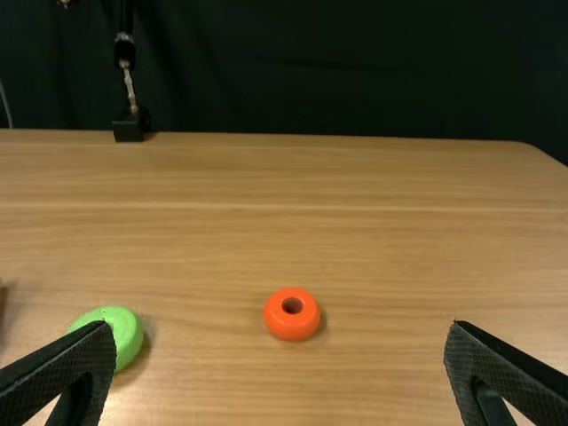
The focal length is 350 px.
<question>distance camera the spot at (536,260)
[metres] Just the number.</question>
<answer>0.352</answer>
<question>what depth is the spot at (255,284) at
[metres] Just the number.</question>
<answer>0.314</answer>
<question>camera to the spot at (69,50) longer than camera to the spot at (223,382)? (Y/N)</question>
<answer>Y</answer>
<question>How far from the camera would you say the spot at (63,67) is (metres)? Just the number.</question>
<answer>0.670</answer>
<question>So how far away from us is the spot at (169,125) in this picture (metres)? Just the number.</question>
<answer>0.732</answer>
<question>Please report the distance between the lens and the spot at (546,67). [metres] Just the number.</question>
<answer>0.623</answer>
<question>Checking: how far is the spot at (223,382) from the spot at (536,260) (metres)? Just the number.</question>
<answer>0.333</answer>
